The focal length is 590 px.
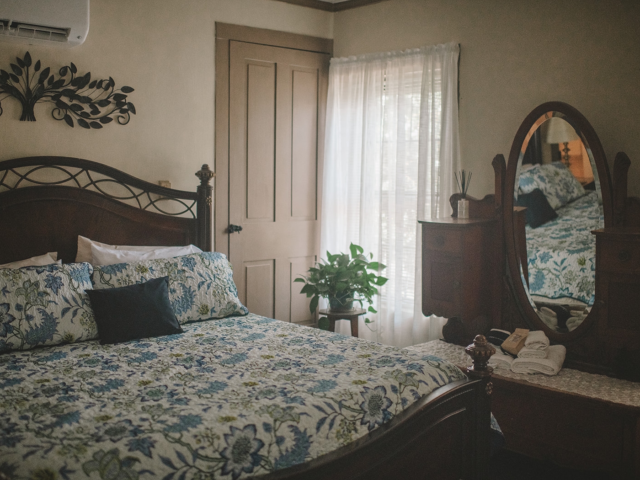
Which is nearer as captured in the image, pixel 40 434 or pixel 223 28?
pixel 40 434

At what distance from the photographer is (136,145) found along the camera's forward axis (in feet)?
11.9

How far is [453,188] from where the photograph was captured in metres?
3.88

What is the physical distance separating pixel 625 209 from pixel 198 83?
265 cm

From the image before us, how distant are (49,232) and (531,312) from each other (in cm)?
271

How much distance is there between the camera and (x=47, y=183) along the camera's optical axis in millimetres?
3270

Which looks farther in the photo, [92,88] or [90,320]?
[92,88]

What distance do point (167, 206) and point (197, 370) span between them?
177 cm

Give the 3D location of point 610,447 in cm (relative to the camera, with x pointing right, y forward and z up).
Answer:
(129, 266, -92)

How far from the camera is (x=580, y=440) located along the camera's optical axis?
2.74 m

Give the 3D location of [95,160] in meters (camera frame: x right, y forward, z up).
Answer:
(-1.33, 3.46, 0.47)

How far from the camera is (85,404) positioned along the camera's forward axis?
1841mm

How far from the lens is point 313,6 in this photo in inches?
174

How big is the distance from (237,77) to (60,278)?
2.00 metres

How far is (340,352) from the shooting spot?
98.2 inches

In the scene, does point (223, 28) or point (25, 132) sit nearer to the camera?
point (25, 132)

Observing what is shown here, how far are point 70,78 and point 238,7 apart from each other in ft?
4.29

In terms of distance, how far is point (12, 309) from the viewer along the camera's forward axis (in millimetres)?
2483

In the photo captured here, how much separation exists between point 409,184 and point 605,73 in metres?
1.36

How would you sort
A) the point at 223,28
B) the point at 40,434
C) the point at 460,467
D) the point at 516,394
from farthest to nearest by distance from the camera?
1. the point at 223,28
2. the point at 516,394
3. the point at 460,467
4. the point at 40,434

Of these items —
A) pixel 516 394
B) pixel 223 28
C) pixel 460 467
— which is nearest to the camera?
pixel 460 467

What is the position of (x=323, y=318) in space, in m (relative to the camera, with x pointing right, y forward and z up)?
(0.03, 4.09, -0.54)

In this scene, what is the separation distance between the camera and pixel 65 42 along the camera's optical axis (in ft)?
10.1
